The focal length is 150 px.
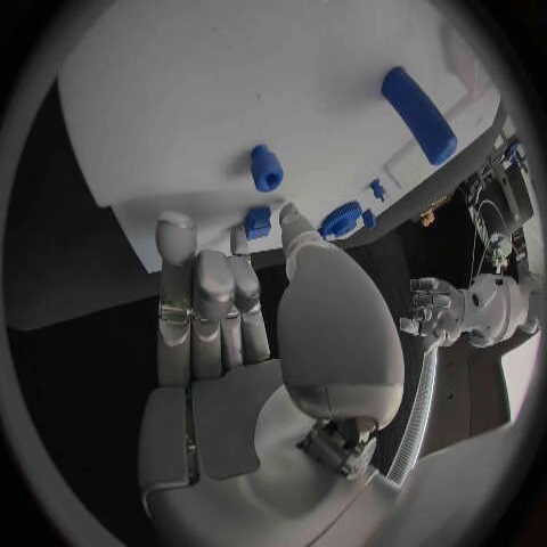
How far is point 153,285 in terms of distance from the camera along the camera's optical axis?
0.193 metres

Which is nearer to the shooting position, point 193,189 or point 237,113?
point 237,113

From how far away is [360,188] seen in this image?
0.493 feet

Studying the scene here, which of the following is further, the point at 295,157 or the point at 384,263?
the point at 384,263

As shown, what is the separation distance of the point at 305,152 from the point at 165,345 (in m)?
0.119

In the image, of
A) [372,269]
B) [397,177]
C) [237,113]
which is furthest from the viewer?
[372,269]

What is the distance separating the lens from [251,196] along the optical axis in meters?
0.109

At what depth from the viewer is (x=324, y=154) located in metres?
0.083

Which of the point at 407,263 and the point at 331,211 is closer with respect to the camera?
the point at 331,211

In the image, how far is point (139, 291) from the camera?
0.187 meters

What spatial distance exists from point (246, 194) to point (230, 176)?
0.107 feet

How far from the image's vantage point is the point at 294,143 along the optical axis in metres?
0.068

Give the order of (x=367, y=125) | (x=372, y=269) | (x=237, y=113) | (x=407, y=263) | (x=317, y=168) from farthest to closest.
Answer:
(x=407, y=263) > (x=372, y=269) > (x=317, y=168) > (x=367, y=125) > (x=237, y=113)

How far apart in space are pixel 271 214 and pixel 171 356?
4.89 inches

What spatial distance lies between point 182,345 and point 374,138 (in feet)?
0.546

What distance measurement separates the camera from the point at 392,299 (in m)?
1.263

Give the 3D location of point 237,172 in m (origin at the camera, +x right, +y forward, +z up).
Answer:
(-0.017, 0.072, 0.042)

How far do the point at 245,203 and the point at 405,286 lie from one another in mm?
2325

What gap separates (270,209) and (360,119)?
0.092 meters

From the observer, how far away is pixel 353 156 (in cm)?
9.4

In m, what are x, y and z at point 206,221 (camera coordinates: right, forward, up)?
(-0.050, 0.113, 0.033)

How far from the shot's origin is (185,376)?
7.6 centimetres

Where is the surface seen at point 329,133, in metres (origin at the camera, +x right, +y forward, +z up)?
(0.033, 0.068, 0.062)
